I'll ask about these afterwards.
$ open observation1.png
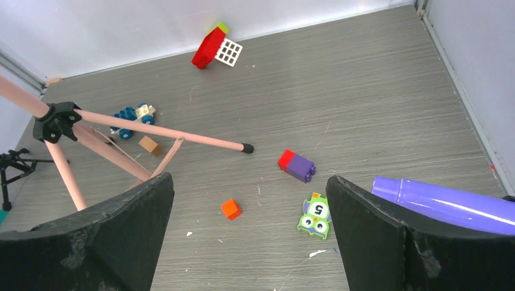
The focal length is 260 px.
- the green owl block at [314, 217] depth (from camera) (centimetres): 43.0
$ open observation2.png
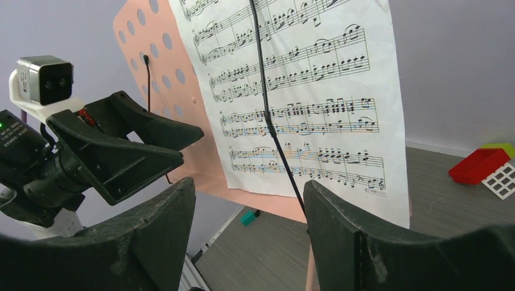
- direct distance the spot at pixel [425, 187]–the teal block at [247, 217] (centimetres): 54.9
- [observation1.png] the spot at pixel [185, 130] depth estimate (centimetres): 61.7
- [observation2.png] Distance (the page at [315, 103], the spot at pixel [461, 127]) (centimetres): 65.9
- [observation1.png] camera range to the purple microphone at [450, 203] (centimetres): 19.8
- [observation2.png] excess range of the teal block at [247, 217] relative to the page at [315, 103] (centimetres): 72.8
